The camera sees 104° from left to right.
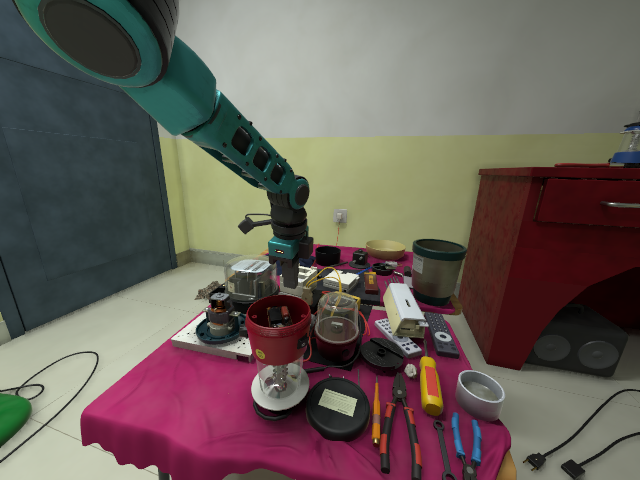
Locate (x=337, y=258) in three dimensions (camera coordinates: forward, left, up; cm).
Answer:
(90.1, -6.3, -6.7)

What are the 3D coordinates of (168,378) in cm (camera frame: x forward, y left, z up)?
(42.7, 26.1, -23.8)

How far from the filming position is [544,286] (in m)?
0.847

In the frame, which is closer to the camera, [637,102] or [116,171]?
[637,102]

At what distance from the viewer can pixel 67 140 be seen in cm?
115.5

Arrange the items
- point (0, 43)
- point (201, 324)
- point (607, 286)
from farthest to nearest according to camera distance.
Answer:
point (607, 286) > point (0, 43) > point (201, 324)

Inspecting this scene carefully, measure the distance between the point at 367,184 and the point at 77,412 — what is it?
58.11 inches

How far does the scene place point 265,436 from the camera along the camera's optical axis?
33.7 cm

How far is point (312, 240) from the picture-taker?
0.492 metres

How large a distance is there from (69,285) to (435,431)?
1.640 m

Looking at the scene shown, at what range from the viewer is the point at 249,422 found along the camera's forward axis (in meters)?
0.357

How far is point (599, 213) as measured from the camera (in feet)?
2.433

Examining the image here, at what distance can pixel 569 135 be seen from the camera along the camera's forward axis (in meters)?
1.129

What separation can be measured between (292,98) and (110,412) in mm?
1517

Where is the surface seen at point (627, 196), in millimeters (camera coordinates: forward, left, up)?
(714, -883, 125)

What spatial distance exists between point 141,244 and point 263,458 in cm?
163.6

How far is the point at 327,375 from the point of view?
441mm

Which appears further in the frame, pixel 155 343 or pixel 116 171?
pixel 116 171

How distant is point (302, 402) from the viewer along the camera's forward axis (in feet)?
1.277

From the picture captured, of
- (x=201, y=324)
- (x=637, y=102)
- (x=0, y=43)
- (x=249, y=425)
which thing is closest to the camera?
(x=249, y=425)

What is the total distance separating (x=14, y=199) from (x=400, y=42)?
183.9 cm

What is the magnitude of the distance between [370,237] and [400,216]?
212mm
